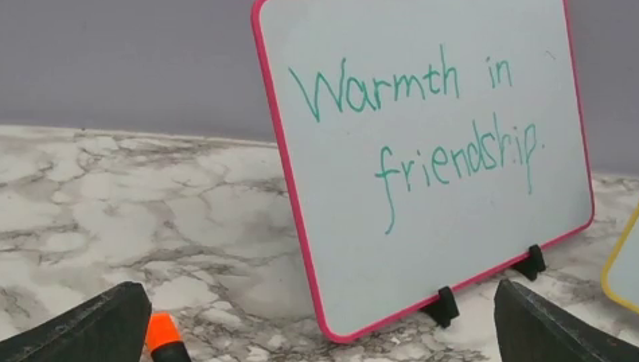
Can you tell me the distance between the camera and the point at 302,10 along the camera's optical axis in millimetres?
490

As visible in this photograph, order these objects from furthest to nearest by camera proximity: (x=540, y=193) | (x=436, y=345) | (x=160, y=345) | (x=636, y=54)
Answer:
1. (x=636, y=54)
2. (x=540, y=193)
3. (x=436, y=345)
4. (x=160, y=345)

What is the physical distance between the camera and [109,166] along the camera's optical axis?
26.05 inches

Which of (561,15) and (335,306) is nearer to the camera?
(335,306)

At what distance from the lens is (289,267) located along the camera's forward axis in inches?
23.04

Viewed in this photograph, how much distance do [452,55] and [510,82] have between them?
0.293ft

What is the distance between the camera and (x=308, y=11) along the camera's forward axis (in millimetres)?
493

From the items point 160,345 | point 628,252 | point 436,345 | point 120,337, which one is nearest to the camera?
point 120,337

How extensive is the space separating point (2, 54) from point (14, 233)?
0.717ft

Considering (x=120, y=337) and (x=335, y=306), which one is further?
(x=335, y=306)

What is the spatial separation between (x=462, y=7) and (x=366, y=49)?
135 millimetres

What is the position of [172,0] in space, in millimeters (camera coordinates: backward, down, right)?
(-643, -191, -156)

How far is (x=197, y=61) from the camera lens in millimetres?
690

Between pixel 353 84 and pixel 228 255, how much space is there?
21.0 centimetres

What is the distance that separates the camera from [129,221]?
59.6 centimetres

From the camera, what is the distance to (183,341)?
0.492 metres

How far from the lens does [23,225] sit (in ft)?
1.850

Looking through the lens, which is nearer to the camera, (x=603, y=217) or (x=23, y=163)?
(x=23, y=163)

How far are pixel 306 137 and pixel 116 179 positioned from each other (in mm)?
263

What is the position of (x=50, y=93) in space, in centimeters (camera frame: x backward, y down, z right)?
(-68.9, -9.9, -30.8)

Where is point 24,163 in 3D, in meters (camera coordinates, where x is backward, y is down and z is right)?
(-0.637, -0.018, -0.314)

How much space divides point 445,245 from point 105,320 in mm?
478

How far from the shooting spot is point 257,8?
0.468 meters
